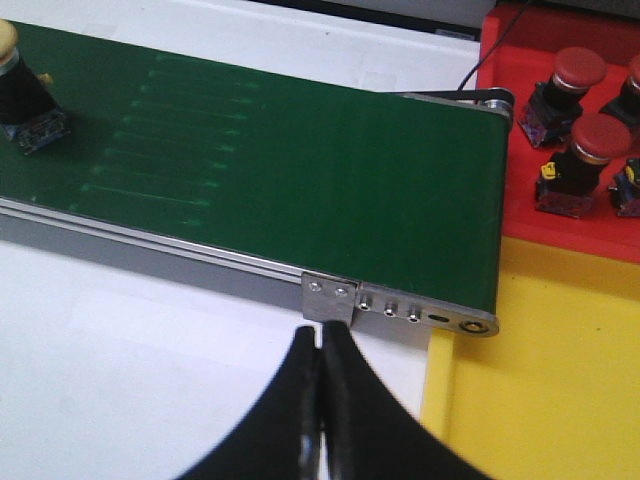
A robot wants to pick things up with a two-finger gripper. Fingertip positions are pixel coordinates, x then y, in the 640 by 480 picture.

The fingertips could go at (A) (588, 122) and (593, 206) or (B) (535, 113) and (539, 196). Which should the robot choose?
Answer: A

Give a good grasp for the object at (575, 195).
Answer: [[543, 141], [621, 184]]

